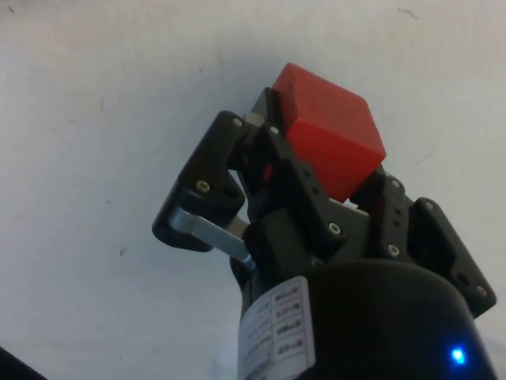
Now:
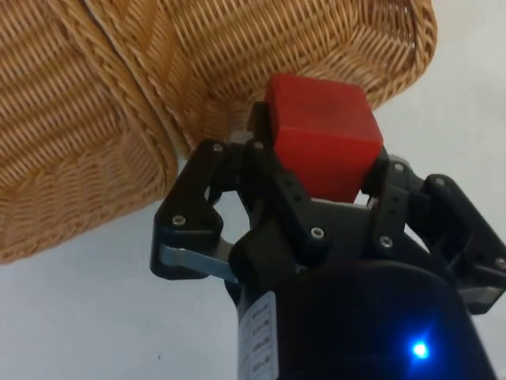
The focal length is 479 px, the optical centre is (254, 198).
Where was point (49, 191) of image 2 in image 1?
out of view
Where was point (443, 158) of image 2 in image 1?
out of view
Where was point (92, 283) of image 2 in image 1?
[33, 127]
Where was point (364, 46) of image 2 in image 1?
out of view
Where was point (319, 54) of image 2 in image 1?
out of view
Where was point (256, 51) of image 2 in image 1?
out of view
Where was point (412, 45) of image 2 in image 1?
out of view
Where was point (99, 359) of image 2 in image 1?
[45, 243]
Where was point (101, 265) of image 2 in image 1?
[45, 100]
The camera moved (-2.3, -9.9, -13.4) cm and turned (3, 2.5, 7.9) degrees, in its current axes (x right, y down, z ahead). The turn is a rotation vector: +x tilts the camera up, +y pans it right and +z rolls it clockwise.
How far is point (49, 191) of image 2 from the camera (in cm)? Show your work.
Same point in image 1: out of view, so can't triangulate
Estimated depth ≈ 39.9 cm
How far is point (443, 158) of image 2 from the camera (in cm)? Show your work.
Same point in image 1: out of view, so can't triangulate
Estimated depth ≈ 47.0 cm
